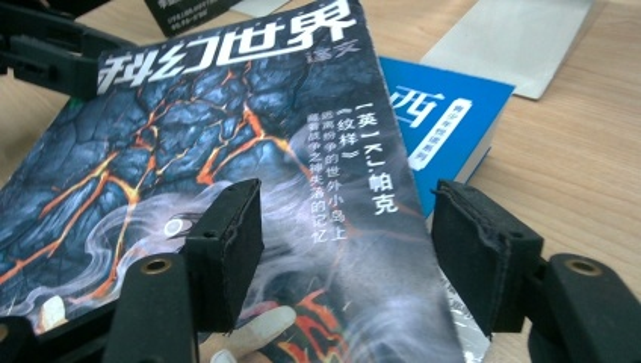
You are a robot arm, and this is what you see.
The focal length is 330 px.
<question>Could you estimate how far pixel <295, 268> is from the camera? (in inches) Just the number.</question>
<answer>3.4</answer>
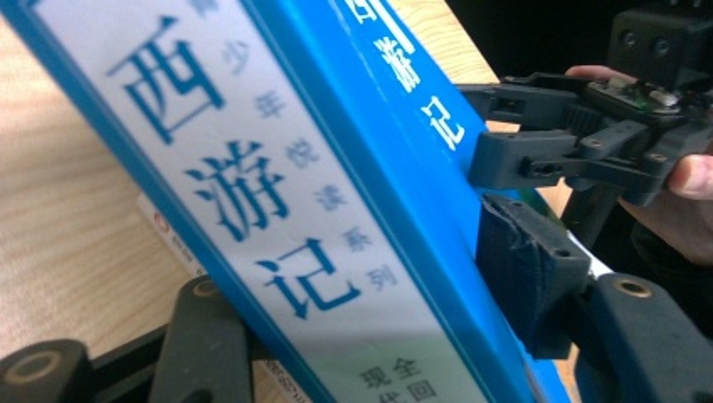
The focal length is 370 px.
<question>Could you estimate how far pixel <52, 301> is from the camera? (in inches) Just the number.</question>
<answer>3.5</answer>
